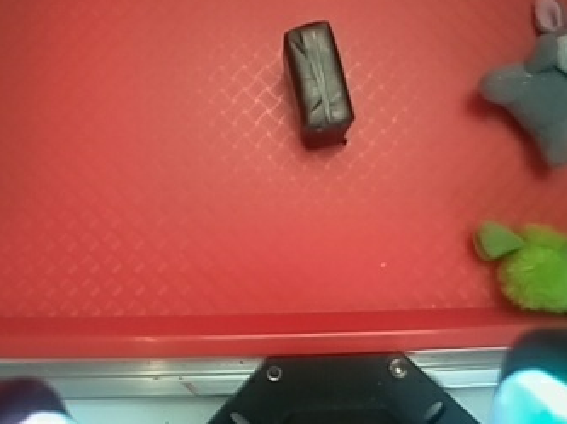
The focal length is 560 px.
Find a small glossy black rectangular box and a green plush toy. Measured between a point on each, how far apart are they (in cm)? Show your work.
Small glossy black rectangular box: at (319, 84), depth ≈ 23.9 cm
Green plush toy: at (557, 273), depth ≈ 26.3 cm
Difference across the image ≈ 14.1 cm
Depth difference = 26.3 − 23.9 = 2.4 cm
Straight-line distance = √(difference across the image² + depth difference²) = √(14.1² + 2.4²) = 14.3 cm
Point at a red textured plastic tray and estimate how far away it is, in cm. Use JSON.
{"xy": [87, 240], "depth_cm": 28.0}
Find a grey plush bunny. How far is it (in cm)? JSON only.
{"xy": [561, 84], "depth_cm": 26.2}
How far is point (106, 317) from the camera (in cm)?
27.8
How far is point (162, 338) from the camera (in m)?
0.266
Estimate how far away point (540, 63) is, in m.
0.262
